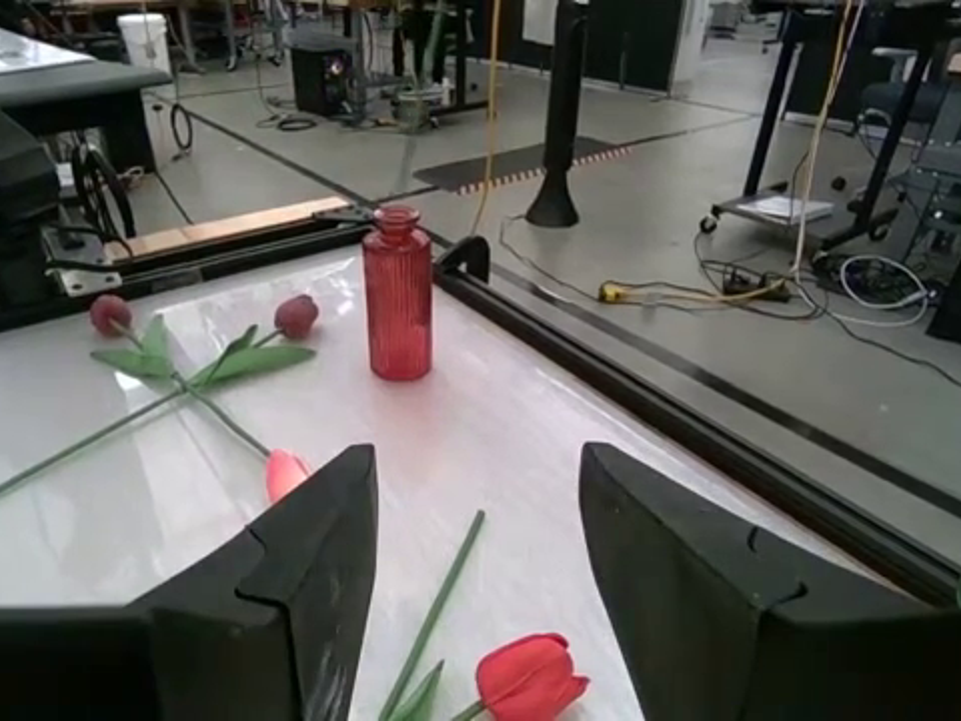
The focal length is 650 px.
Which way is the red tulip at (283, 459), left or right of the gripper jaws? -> From what I can see, left.
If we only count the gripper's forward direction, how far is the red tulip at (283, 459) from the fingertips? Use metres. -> Close to 0.246m.
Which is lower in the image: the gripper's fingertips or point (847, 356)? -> The gripper's fingertips are lower in the image.
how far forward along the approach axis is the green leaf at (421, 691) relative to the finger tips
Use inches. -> Something like 5.2in.
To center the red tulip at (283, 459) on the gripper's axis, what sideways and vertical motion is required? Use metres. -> Go 0.092m left and 0.133m down.
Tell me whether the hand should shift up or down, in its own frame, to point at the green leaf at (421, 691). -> It's down in the gripper's frame.
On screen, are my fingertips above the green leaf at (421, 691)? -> Yes.
